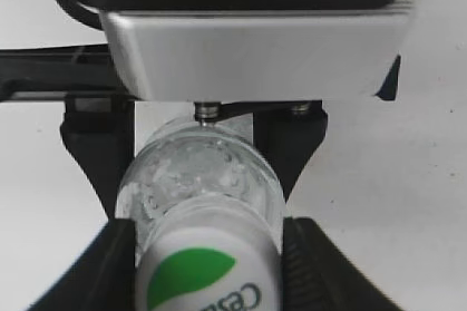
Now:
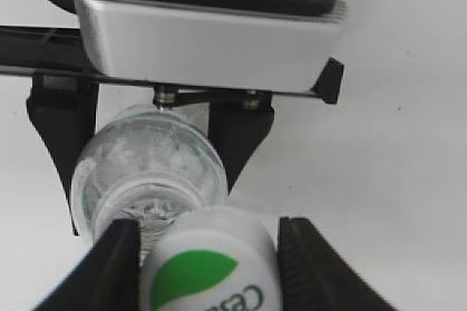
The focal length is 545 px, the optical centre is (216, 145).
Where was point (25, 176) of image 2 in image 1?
[52, 198]
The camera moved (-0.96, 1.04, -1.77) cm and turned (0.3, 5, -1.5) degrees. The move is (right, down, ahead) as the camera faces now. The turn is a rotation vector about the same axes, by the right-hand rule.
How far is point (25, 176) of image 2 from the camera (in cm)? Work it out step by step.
In image 1: (52, 198)
Lens distortion: small
With the camera's turn undone = (52, 198) rotated by (-0.3, -5, 1.5) degrees = (-3, 197)
Parallax in x = -3 − 25 = -28 px
Pixels from centre = -3 − 216 = -219 px
Depth = (focal length × move right − pixels from centre × move ahead) / parallax = (545 × (-0.96) − (-219) × (-1.77)) / (-28) = (-523.2 − 387.63) / (-28) = -910.83 / (-28) = 32.5 cm
